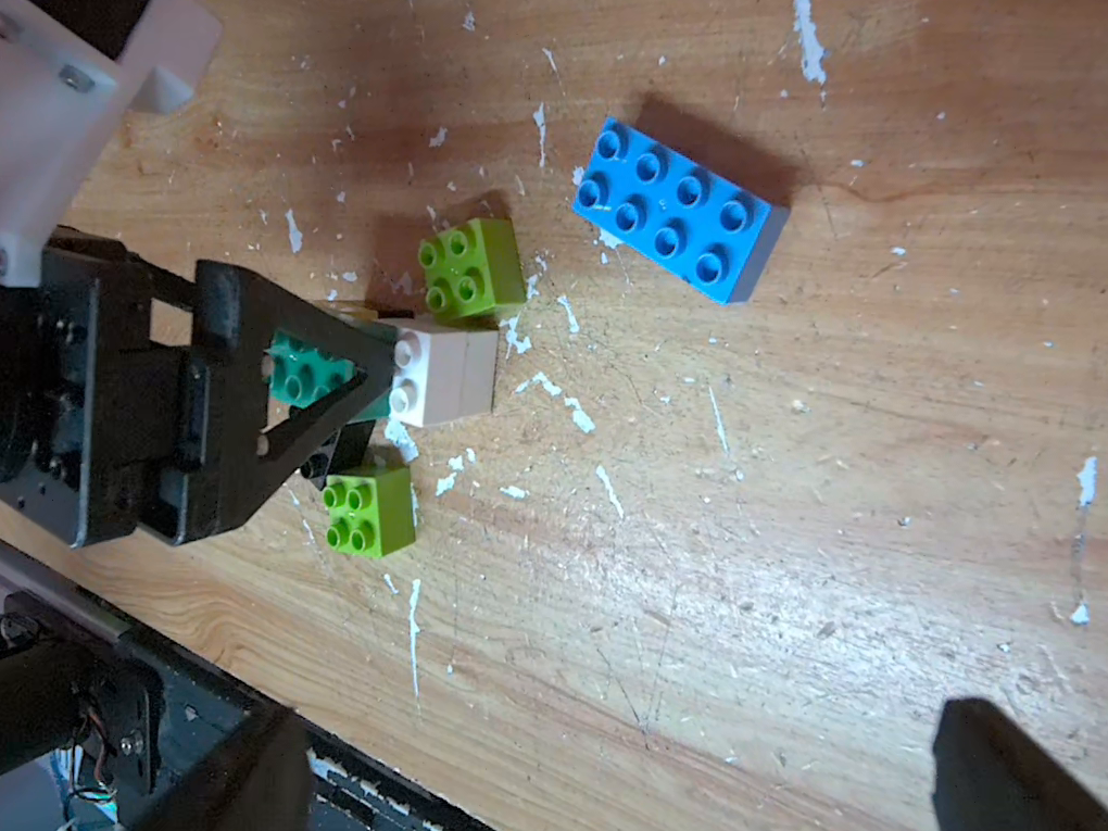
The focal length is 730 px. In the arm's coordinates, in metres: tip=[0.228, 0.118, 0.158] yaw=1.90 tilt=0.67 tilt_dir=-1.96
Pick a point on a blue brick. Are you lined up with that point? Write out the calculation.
Blue brick: pixel (702, 226)
Going straight down, the gripper lands at: (873, 490)
Error right in the image ≈ -0.047 m
Error up in the image ≈ 0.073 m
Image right, in the arm's axes = (cos(yaw), sin(yaw)) = (cos(1.90), sin(1.90)) = (-0.323, 0.946)
Image up, in the arm's axes = (-sin(yaw), cos(yaw)) = (-0.946, -0.323)
Move = error right × image right + error up × image up = -0.047 × (-0.323, 0.946) + 0.073 × (-0.946, -0.323) = (-0.054, -0.068) m
New position = tip + move = (0.228, 0.118) + (-0.054, -0.068) = (0.174, 0.050) m
Length of the move = √((-0.054)² + (-0.068)²) = 0.087 m
Lined up (within 0.02 m)? 0.087 ≥ 0.02, so no
